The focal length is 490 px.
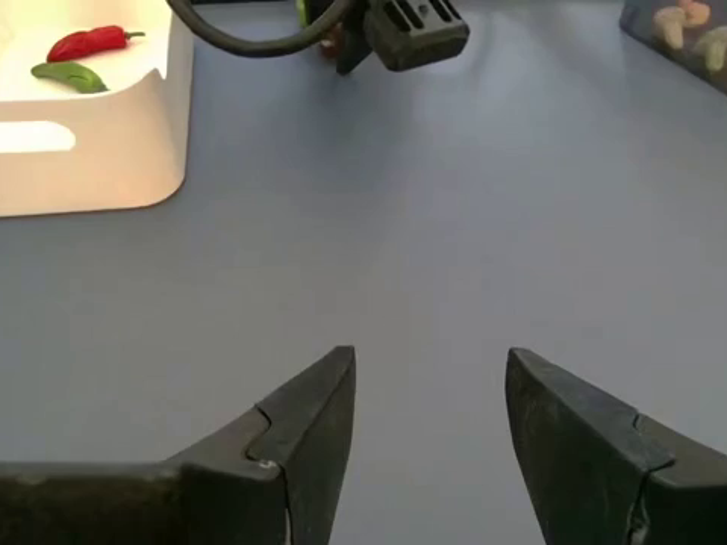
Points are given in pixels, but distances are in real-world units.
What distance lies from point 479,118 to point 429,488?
249mm

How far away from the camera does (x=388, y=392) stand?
23.1 centimetres

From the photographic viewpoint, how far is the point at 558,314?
0.850 feet

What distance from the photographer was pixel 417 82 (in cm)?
36.3

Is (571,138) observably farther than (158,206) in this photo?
Yes

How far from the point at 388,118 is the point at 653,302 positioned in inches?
8.03

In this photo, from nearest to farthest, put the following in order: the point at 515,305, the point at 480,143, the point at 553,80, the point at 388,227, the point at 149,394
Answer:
the point at 149,394 → the point at 515,305 → the point at 388,227 → the point at 480,143 → the point at 553,80

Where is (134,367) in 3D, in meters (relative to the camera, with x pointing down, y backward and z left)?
(0.044, -0.233, 0.107)

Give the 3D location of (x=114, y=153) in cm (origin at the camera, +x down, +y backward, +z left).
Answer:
(-5.9, -24.7, 12.2)

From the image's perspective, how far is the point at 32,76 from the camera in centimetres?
33.5

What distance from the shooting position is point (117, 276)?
10.22 inches

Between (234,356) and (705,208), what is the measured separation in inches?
12.01

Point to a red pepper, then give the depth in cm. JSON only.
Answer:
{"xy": [91, 43], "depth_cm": 34.5}

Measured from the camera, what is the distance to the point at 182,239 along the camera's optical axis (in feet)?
0.90

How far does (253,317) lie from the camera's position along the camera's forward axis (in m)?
0.25

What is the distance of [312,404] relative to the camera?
7.3cm

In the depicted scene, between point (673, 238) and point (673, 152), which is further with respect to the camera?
point (673, 152)

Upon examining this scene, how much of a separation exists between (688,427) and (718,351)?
0.05 m
